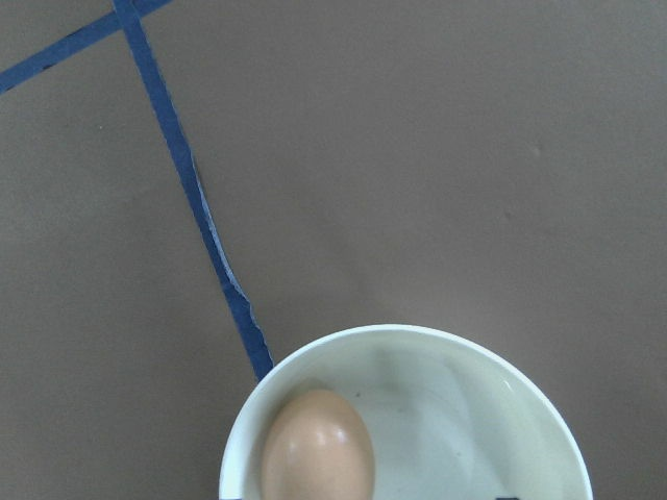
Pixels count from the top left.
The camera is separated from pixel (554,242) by twenty centimetres.
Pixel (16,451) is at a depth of twenty-four centimetres.
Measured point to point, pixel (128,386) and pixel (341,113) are sixteen centimetres apart.
